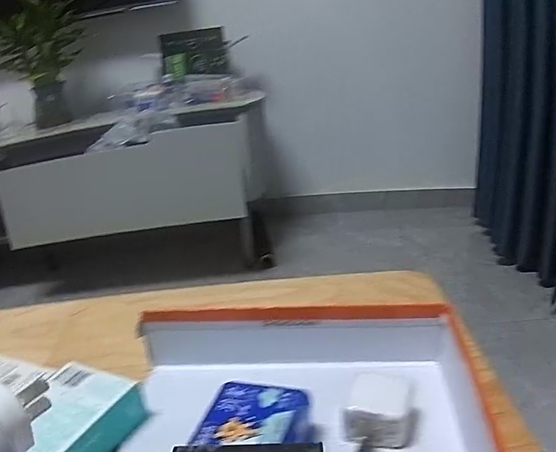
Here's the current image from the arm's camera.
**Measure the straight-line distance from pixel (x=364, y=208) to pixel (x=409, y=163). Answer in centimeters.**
20.2 cm

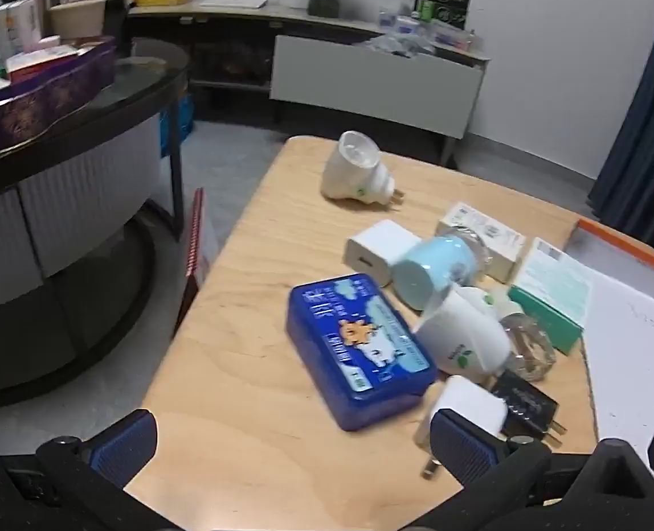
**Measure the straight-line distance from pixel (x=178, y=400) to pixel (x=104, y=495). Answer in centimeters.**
15.0 cm

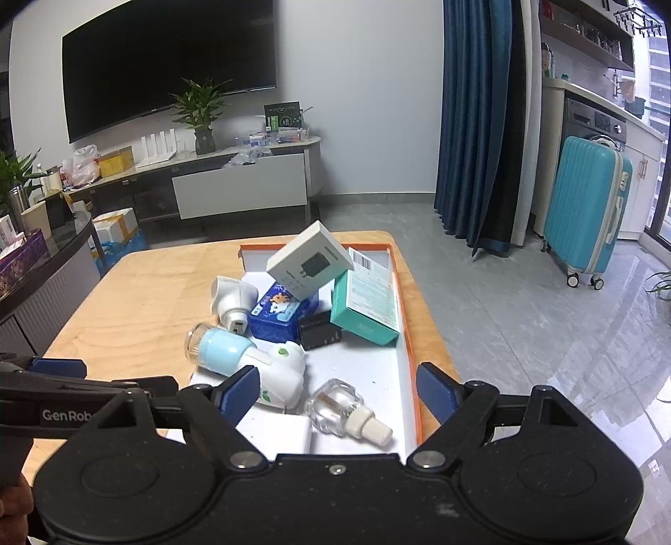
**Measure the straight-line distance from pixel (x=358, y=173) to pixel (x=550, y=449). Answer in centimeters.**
169.9 cm

